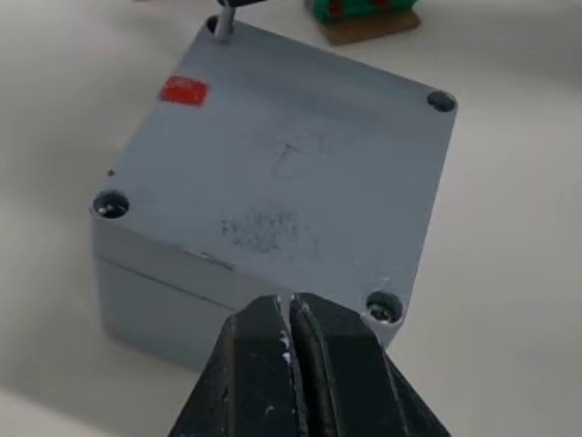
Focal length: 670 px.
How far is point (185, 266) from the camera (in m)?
0.15
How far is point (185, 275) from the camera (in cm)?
15.5
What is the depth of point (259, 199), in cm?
15.7
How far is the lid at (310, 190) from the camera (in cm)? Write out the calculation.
Real span ≈ 7.4 cm
Edges: (138, 132), (427, 229)
Span in the image = √((427 - 138)² + (229 - 132)²) = 305 px
Depth = focal length · real span / span in the image = 670 · 7.4 / 305 = 16.3 cm
